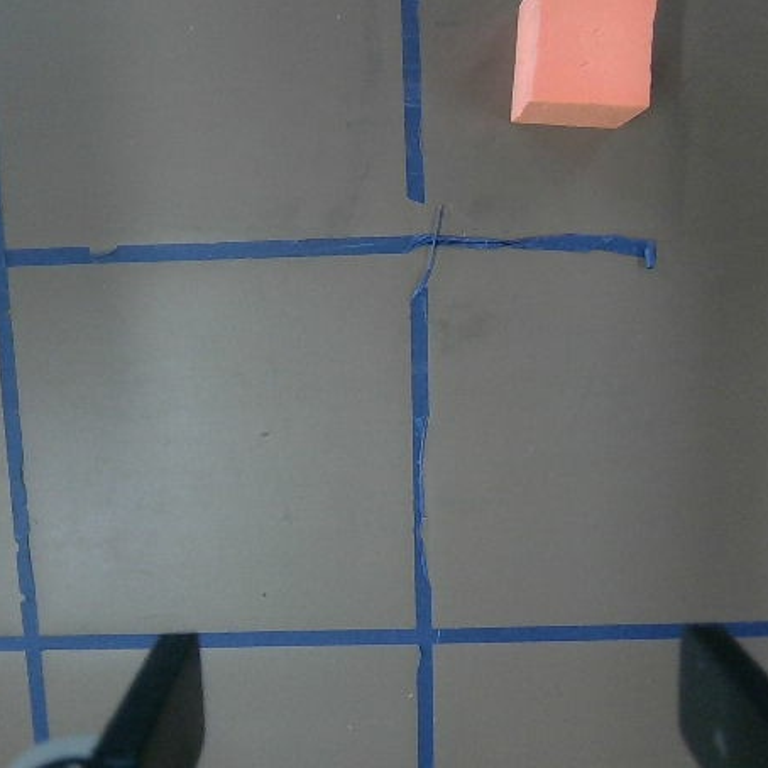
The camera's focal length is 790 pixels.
Question: In the picture from the camera on the wrist, what's the up/down difference between the orange block and the gripper's direction line? Report lengths in cm.
Answer: About 17.5 centimeters up.

Question: Could you tell me how far to the left or right the orange block is from the fingers? Report lengths in cm.
Answer: Around 8.6 centimeters right.

Question: Give the depth of the orange block relative to the camera. Report lengths in cm.
Answer: That's 38.2 centimeters.

